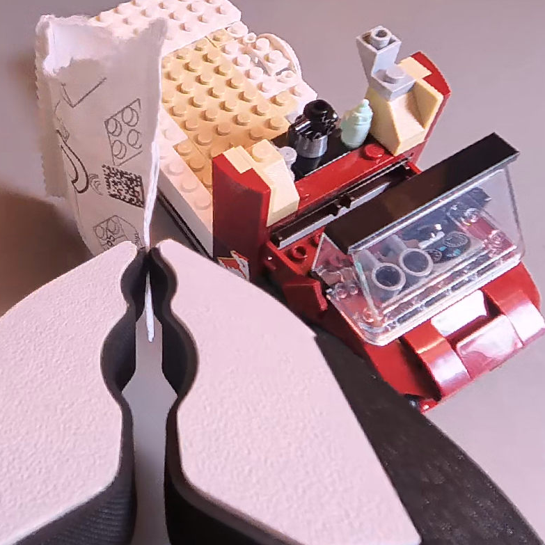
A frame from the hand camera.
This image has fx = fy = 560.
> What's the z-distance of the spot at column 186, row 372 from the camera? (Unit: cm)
Looks like 9.2 cm.
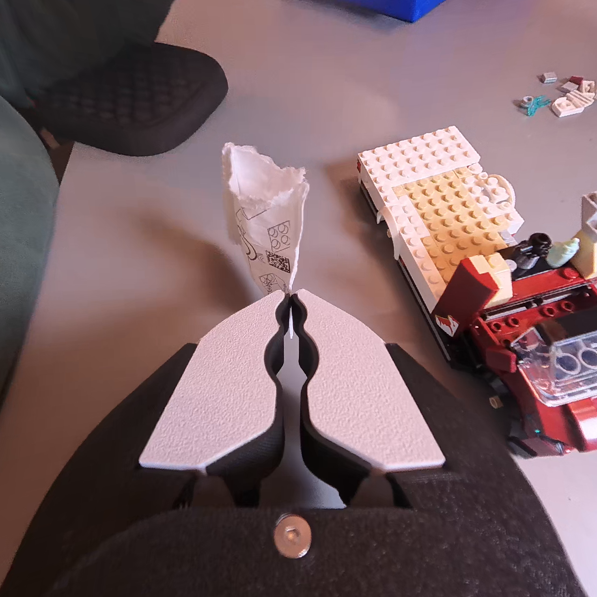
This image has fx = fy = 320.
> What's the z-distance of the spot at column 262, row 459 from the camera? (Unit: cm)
Looks like 6.9 cm.
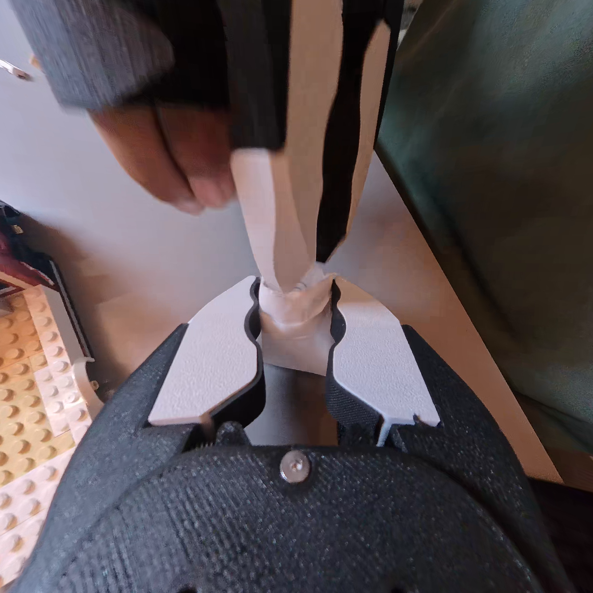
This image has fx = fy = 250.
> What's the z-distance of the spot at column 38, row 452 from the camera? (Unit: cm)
Looks like 10.7 cm.
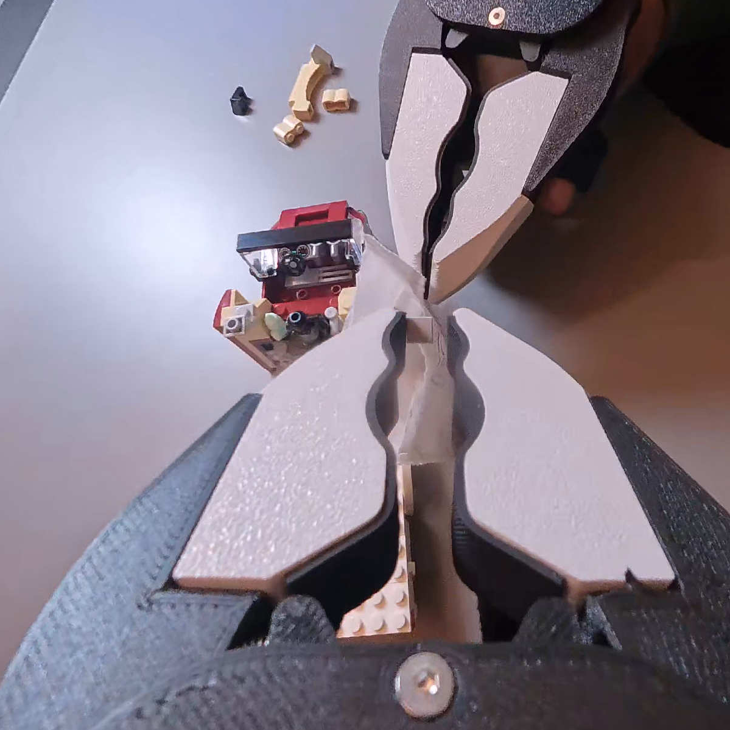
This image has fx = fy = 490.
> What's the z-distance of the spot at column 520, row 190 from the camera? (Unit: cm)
Looks like 16.8 cm.
